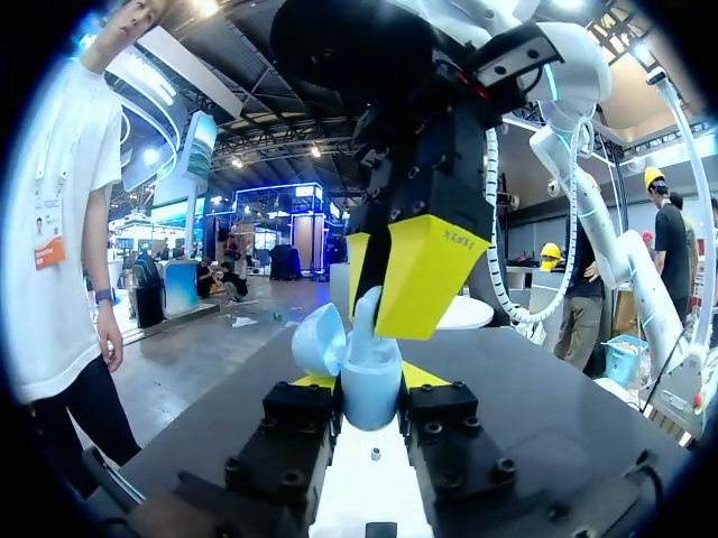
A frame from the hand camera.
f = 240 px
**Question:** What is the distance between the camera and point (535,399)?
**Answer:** Roughly 10.3 inches from the viewpoint.

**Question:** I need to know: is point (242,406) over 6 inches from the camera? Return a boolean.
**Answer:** true

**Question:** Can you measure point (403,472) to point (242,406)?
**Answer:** It's about 9.0 inches.

